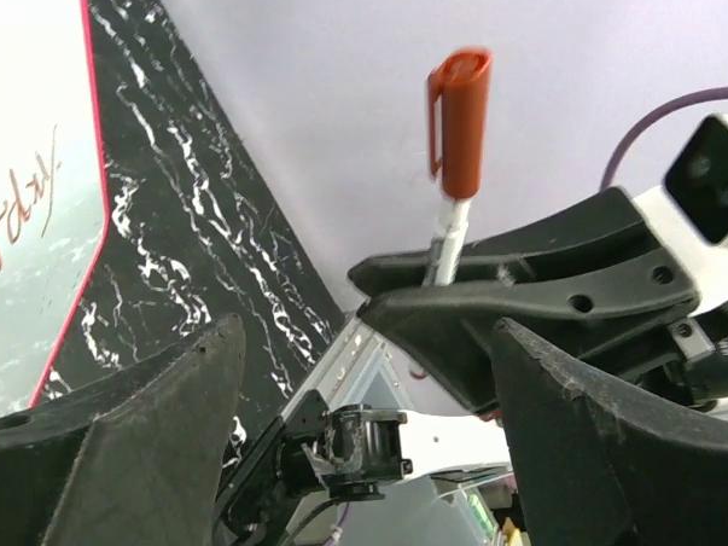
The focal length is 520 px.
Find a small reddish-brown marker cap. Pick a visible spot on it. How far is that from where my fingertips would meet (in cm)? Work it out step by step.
Where the fingertips would meet: pixel (365, 323), depth ≈ 14.9 cm
Small reddish-brown marker cap: pixel (459, 81), depth ≈ 12.2 cm
Forward = object depth - fingertip depth = 12.2 - 14.9 = -2.7 cm
Right of the fingertips ≈ 2.3 cm
Down from the fingertips ≈ -6.0 cm
Total distance = √(forward² + right² + down²) = √((-2.7)² + 2.3² + (-6.0)²) = 7.0 cm
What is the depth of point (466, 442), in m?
0.516
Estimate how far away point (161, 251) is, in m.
0.531
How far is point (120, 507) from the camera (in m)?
0.081
